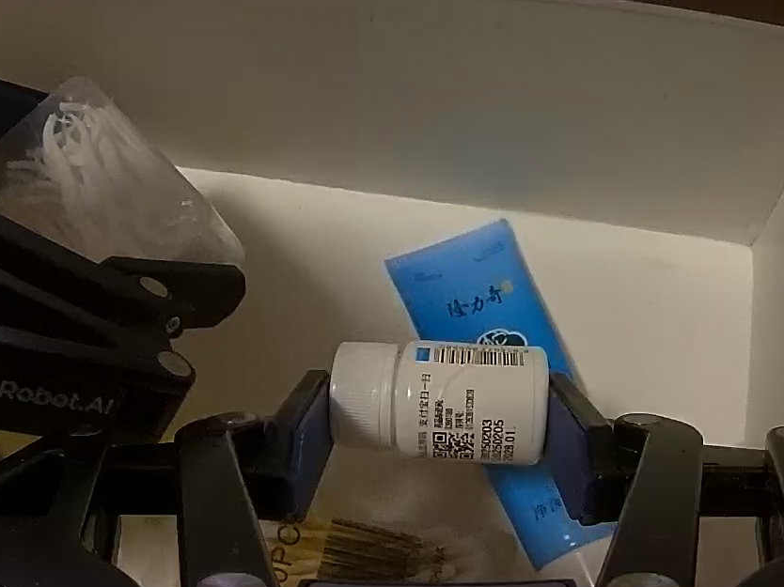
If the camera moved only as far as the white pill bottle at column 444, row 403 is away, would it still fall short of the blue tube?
Yes.
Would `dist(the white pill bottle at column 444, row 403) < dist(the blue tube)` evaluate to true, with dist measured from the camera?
Yes.
